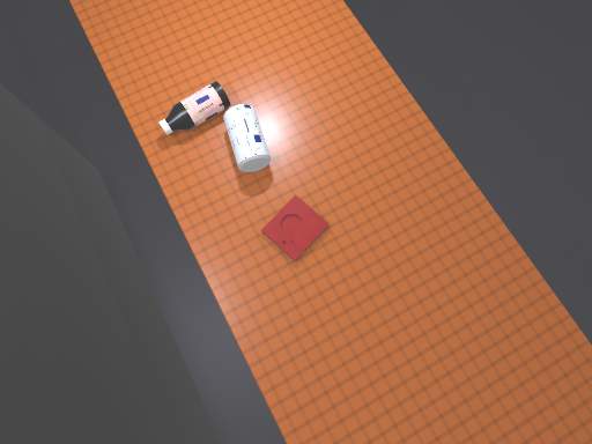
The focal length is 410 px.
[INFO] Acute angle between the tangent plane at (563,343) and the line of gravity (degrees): 90°
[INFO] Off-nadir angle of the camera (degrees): 16°
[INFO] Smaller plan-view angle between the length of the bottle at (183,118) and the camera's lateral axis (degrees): 35°
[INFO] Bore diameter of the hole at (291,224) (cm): 4.4cm
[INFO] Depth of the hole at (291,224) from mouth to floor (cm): 0.6cm
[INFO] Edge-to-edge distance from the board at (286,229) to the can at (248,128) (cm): 8.2cm
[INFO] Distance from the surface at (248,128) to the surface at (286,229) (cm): 20.7cm
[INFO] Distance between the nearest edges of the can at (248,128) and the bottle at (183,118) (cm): 2.2cm
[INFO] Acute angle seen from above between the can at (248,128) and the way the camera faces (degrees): 18°
